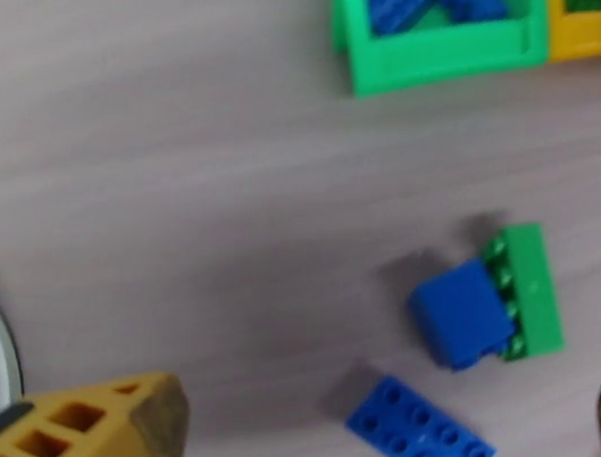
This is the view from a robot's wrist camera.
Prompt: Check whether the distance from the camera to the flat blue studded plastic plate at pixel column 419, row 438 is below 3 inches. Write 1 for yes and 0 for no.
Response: 0

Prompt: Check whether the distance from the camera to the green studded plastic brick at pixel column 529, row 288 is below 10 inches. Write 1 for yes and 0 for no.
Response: 1

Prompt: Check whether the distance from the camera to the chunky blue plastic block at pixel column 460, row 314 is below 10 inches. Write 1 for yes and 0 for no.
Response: 1

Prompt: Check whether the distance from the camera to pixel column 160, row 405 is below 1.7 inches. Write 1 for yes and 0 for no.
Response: 0

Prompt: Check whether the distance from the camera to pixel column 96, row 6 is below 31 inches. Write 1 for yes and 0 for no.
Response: 1

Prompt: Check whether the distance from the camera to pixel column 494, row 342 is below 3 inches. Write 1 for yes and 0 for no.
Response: 0

